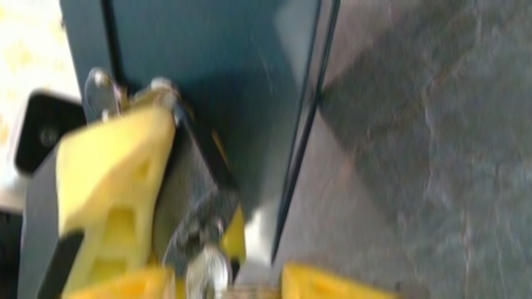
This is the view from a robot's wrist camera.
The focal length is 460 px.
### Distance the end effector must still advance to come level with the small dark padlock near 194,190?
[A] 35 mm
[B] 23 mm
[B]

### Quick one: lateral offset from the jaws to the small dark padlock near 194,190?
8 mm left

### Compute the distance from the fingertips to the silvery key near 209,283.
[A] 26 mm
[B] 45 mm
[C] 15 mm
[C]

